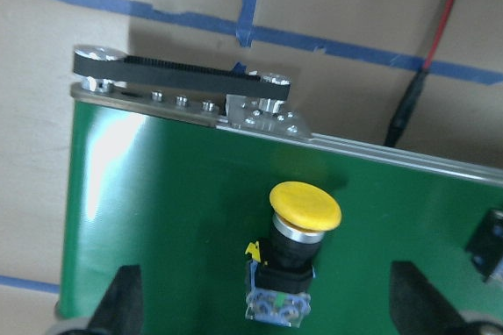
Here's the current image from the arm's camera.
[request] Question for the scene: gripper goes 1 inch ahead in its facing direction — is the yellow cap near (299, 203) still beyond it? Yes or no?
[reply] Yes.
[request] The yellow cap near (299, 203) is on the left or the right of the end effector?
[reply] right
